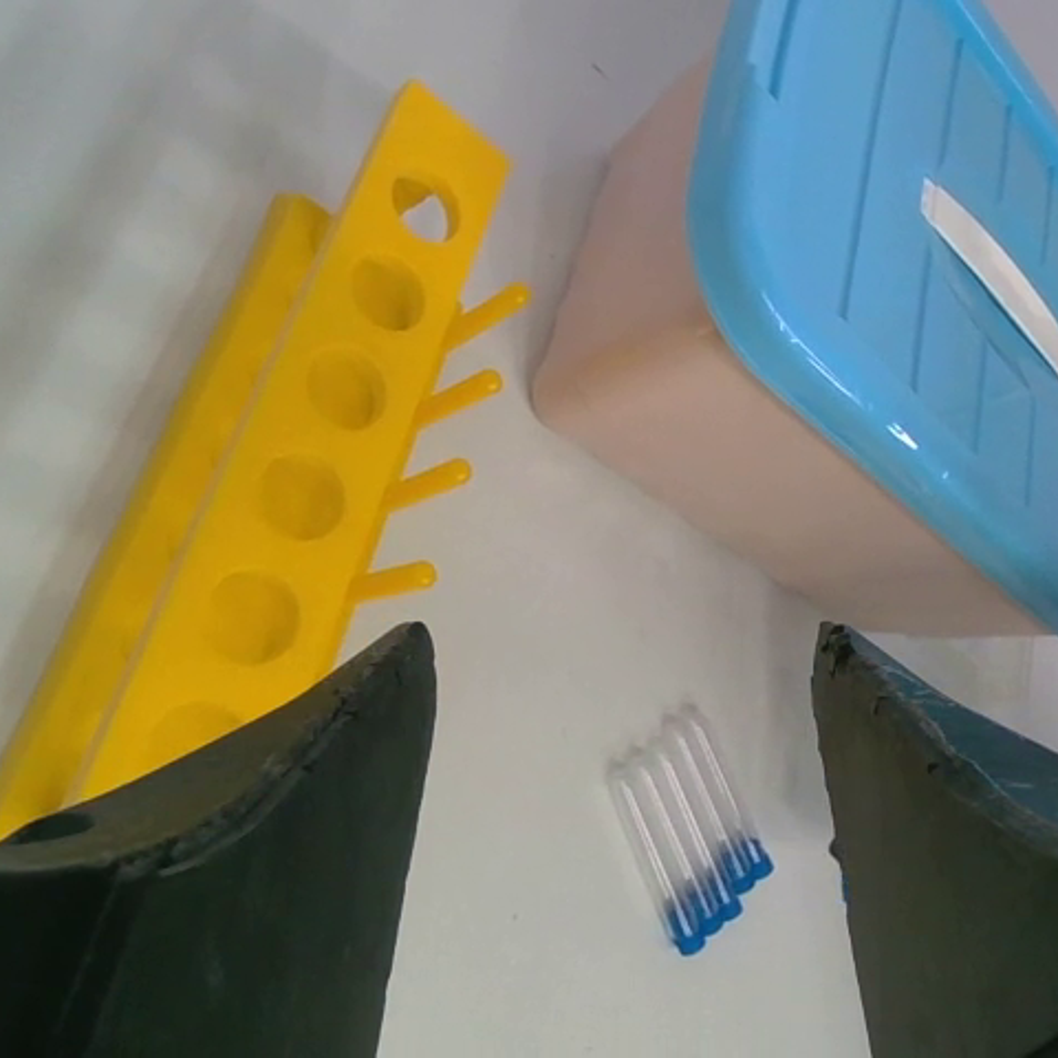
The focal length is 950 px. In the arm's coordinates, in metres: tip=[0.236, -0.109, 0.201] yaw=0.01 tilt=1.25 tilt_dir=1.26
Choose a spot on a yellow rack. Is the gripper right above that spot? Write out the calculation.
Yellow rack: at (228, 585)
Where the gripper would land: (193, 706)
Offset right in the picture ≈ -0.025 m (measured in the arm's xy plane; from this camera angle, the point appears right of the landing spot)
Offset up in the picture ≈ 0.022 m
Picture right, in the arm's axes = (cos(yaw), sin(yaw)) = (cos(0.01), sin(0.01)) = (1.000, 0.010)
Picture up, in the arm's axes = (-sin(yaw), cos(yaw)) = (-0.010, 1.000)
Move = offset right · picture right + offset up · picture up = -0.025 · (1.000, 0.010) + 0.022 · (-0.010, 1.000) = (-0.025, 0.022) m
New position = tip + move = (0.236, -0.109) + (-0.025, 0.022) = (0.211, -0.087) m
Distance to move = √((-0.025)² + 0.022²) = 0.033 m
Lined up (within 0.02 m)? 0.033 ≥ 0.02, so no
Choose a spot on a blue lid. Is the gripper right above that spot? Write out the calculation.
Blue lid: at (935, 298)
Where the gripper would land: (193, 706)
Offset right in the picture ≈ 0.197 m
Offset up in the picture ≈ 0.148 m
Picture right, in the arm's axes = (cos(yaw), sin(yaw)) = (cos(0.01), sin(0.01)) = (1.000, 0.010)
Picture up, in the arm's axes = (-sin(yaw), cos(yaw)) = (-0.010, 1.000)
Move = offset right · picture right + offset up · picture up = 0.197 · (1.000, 0.010) + 0.148 · (-0.010, 1.000) = (0.196, 0.150) m
New position = tip + move = (0.236, -0.109) + (0.196, 0.150) = (0.432, 0.041) m
Distance to move = √(0.196² + 0.150²) = 0.247 m
Lined up (within 0.02 m)? 0.247 ≥ 0.02, so no
